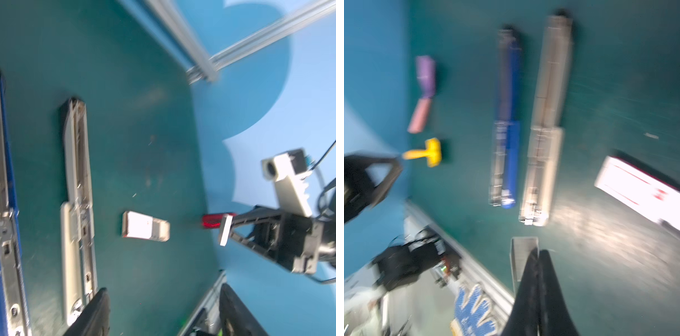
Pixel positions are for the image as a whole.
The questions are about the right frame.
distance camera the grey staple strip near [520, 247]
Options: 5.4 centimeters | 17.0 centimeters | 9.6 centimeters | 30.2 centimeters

9.6 centimeters

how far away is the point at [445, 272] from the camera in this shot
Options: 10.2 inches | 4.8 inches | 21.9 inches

21.9 inches

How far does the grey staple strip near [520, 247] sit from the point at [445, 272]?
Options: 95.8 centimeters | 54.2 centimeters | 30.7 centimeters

54.2 centimeters

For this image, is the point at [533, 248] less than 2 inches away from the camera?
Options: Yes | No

No

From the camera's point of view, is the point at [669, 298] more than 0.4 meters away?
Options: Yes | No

No

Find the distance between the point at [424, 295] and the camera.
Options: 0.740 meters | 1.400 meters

0.740 meters

